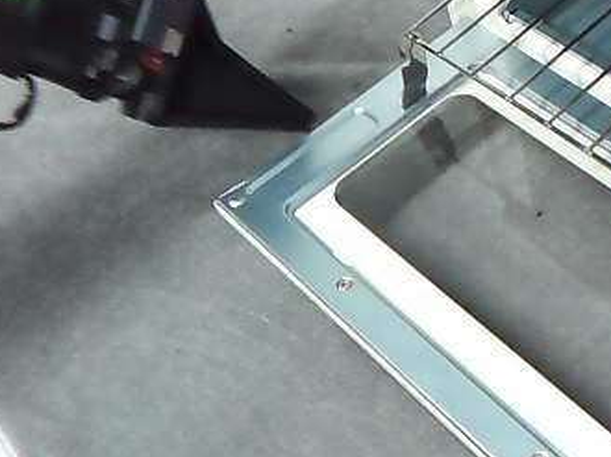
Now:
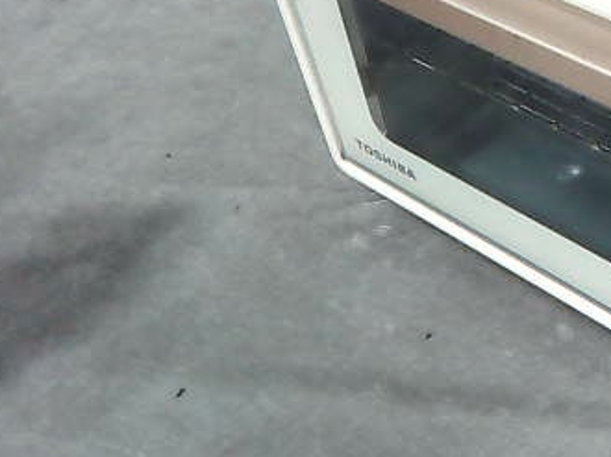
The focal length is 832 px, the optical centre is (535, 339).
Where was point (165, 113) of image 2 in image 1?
out of view
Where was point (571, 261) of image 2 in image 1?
out of view
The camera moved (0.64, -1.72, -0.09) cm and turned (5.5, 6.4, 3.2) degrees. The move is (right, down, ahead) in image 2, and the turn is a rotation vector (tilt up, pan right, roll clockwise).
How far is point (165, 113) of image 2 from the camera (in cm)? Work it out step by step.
In image 1: out of view, so can't triangulate
Estimated depth ≈ 53.0 cm
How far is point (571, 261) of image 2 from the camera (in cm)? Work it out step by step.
In image 1: out of view, so can't triangulate
Estimated depth ≈ 38.7 cm
